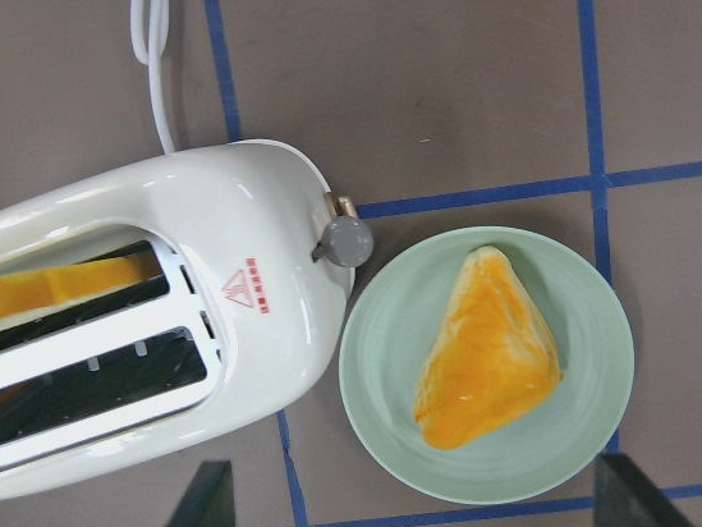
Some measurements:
Tell me if pixel (10,39) is beyond 16 centimeters from the camera. -> yes
Distance of pixel (354,493) from the lens? (in centimetres) -> 45.6
Which of these two is further from the camera: pixel (541,340), pixel (370,475)? -> pixel (370,475)
Which sits further from the lens, pixel (257,218) or pixel (427,398)? -> pixel (427,398)
